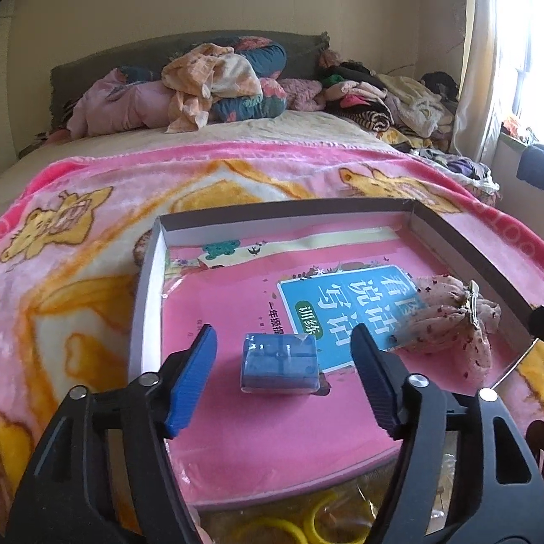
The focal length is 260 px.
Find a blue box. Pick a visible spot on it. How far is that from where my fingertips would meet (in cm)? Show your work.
Where the fingertips would meet: pixel (281, 333), depth ≈ 13.1 cm
Blue box: pixel (278, 363), depth ≈ 13.2 cm
Ahead = object depth - fingertip depth = 13.2 - 13.1 = 0.1 cm
Right of the fingertips ≈ -0.1 cm
Down from the fingertips ≈ 1.7 cm
Distance = √(ahead² + right² + down²) = √(0.1² + (-0.1)² + 1.7²) = 1.7 cm
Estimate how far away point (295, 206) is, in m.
0.26
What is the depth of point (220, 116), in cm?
88.1
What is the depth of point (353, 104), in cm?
125.0
